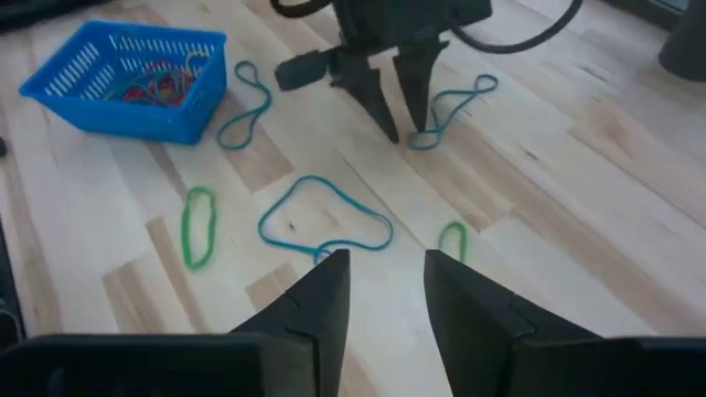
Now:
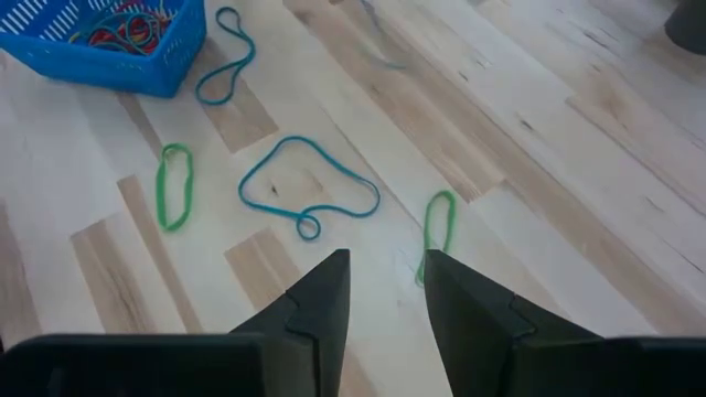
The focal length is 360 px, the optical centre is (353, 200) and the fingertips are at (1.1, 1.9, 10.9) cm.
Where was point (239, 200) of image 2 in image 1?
[259, 237]
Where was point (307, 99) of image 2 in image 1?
[320, 141]
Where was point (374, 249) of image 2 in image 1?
[388, 279]
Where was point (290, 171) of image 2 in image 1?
[307, 209]
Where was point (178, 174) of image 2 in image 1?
[201, 215]
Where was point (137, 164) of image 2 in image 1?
[163, 207]
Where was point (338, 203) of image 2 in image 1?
[353, 237]
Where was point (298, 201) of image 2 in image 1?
[314, 237]
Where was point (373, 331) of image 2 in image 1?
[385, 351]
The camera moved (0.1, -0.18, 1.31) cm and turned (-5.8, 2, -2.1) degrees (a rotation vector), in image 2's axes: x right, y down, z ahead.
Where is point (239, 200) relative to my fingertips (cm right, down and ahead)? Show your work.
Match in image 1: (259, 237)
Lens distortion: small
With the camera's turn undone = (259, 237) rotated by (5.8, -2, 2.1) degrees = (245, 197)
Disparity in x = 245 - 239 = 6 px, too small to triangulate
Estimated depth ≈ 28.0 cm
Right of the camera = (x - centre x) × depth / focal length = (239 - 353) × 28.0 / 360 = -8.9 cm
Down from the camera = (y - centre y) × depth / focal length = (200 - 200) × 28.0 / 360 = 0.0 cm
From the fingertips = (right, down, depth) - fingertips = (-8.9, 0.0, 28.0) - (1.1, 1.9, 10.9) = (-10.0, -1.9, 17.1) cm
Between the fingers? no
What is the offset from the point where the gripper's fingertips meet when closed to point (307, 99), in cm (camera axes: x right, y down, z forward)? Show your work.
Match in image 1: (320, 141)
Lens distortion: small
With the camera's turn undone = (320, 141) rotated by (5.8, -2, 2.1) degrees = (309, 101)
Disparity in x = 309 - 307 = 2 px, too small to triangulate
Estimated depth ≈ 32.8 cm
Right of the camera = (x - centre x) × depth / focal length = (307 - 353) × 32.8 / 360 = -4.2 cm
Down from the camera = (y - centre y) × depth / focal length = (99 - 200) × 32.8 / 360 = -9.2 cm
From the fingertips = (right, down, depth) - fingertips = (-4.2, -9.2, 32.8) - (1.1, 1.9, 10.9) = (-5.3, -11.1, 21.9) cm
Between the fingers? no
